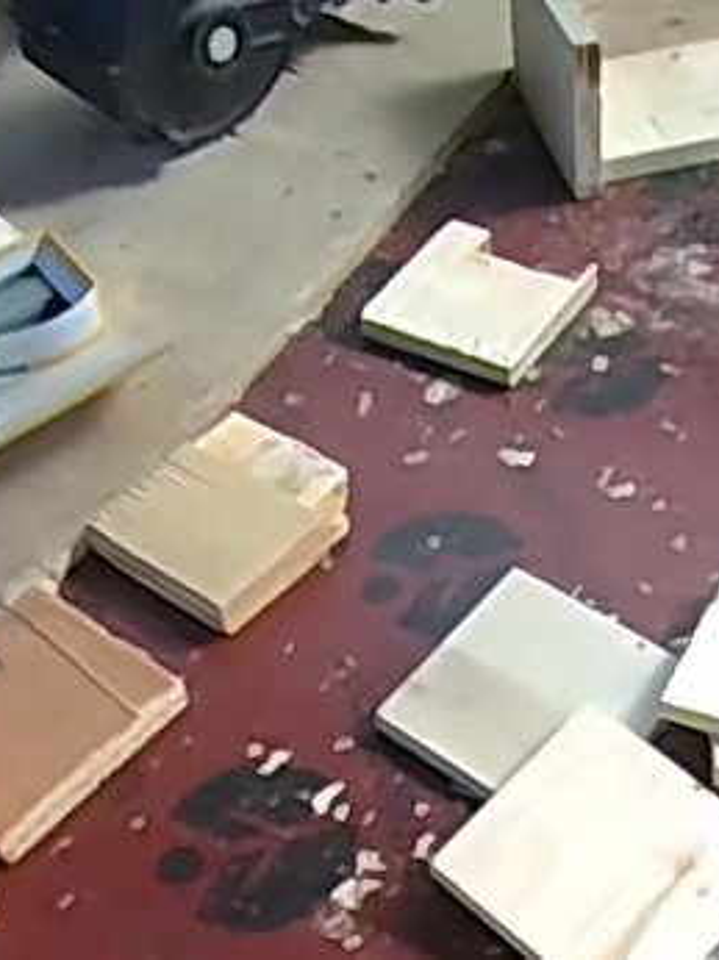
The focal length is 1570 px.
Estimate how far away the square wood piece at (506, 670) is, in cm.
59.9
